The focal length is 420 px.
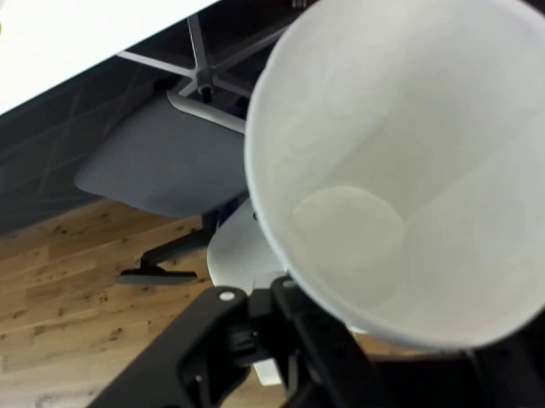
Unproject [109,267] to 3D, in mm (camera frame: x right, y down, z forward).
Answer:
(-823, 323, 2119)

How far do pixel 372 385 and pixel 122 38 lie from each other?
0.353 meters

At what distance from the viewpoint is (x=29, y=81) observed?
14.98 inches

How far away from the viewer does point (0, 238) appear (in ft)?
8.395

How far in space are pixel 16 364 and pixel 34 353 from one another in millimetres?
128

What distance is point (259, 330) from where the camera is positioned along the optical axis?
113 mm

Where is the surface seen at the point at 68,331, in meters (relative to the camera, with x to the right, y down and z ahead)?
(-1.025, 0.642, 2.115)

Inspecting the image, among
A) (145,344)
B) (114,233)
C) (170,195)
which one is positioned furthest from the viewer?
(114,233)

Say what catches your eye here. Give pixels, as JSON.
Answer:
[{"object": "cup", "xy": [427, 141]}]

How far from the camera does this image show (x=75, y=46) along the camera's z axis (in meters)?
0.353

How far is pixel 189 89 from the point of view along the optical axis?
4.399 ft

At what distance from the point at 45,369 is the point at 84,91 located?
56.58 inches

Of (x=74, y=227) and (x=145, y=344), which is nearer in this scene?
(x=145, y=344)

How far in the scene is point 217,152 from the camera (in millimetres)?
1021

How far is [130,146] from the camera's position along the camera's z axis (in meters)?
0.985

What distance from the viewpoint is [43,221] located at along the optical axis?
244.6 centimetres

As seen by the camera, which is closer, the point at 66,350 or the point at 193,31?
the point at 193,31

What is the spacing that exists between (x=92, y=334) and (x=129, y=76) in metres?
1.269
